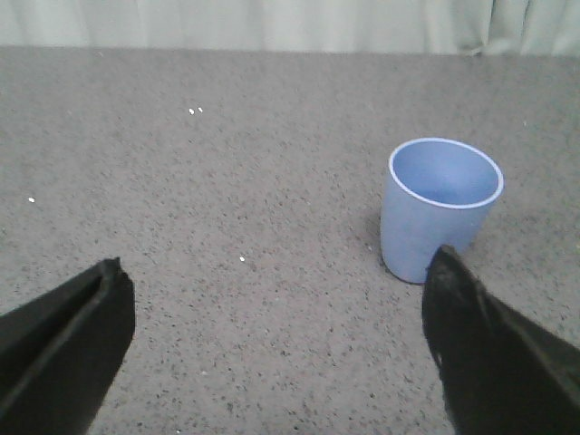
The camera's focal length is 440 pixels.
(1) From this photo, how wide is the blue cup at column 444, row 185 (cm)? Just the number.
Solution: 7.2
